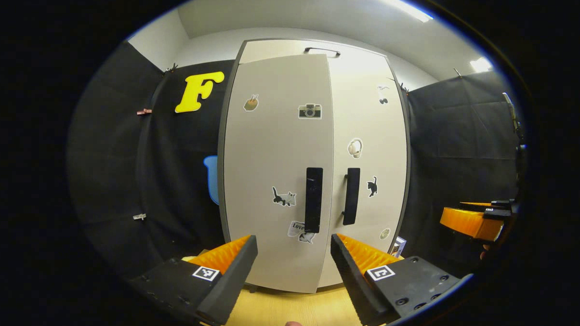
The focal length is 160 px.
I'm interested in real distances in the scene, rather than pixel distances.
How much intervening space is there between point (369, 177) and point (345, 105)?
220 mm

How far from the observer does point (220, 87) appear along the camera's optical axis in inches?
29.81

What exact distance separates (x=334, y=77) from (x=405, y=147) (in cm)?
31.0

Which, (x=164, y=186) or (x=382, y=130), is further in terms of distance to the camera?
(x=164, y=186)

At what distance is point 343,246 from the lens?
110mm

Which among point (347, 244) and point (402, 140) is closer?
point (347, 244)

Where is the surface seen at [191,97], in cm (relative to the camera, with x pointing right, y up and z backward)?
(-59.9, 44.7, -71.1)

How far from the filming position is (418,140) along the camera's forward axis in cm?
81.4

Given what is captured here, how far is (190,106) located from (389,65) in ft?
3.295

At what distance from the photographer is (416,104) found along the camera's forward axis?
80.8 cm

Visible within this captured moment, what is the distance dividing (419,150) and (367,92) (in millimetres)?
839

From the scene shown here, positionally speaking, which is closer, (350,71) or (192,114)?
(350,71)

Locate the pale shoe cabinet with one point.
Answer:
(274, 149)

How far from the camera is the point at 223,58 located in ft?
2.515

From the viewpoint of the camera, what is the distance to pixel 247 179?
33.3 cm

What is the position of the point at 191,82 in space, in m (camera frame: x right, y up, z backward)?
(-0.632, 0.587, -0.710)

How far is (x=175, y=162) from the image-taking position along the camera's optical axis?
69.3 cm

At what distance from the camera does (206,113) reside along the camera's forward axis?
0.740 meters
